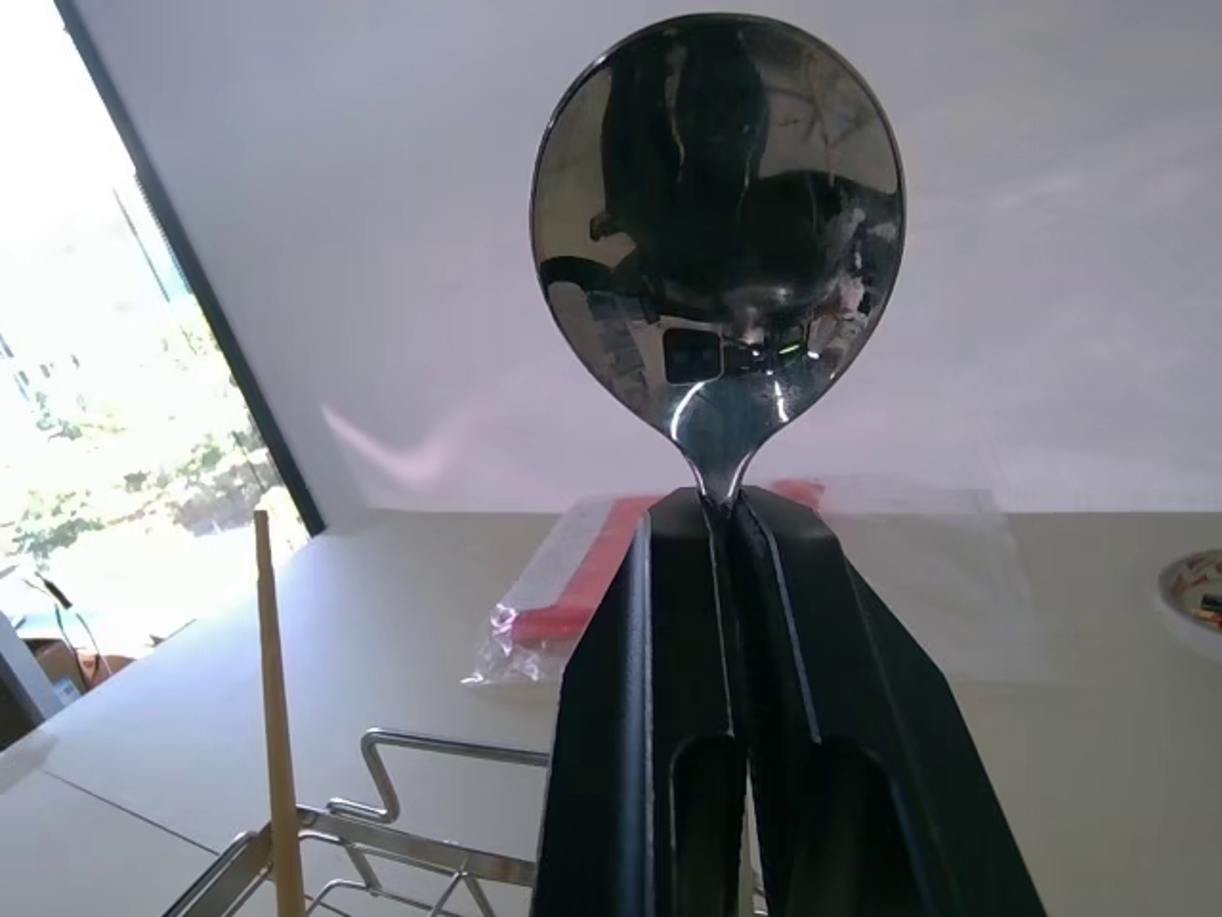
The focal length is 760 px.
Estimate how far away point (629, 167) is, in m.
0.094
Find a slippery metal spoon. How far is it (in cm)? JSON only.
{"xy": [718, 230], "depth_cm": 9.7}
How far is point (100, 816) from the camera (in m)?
0.532
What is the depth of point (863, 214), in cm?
9.7
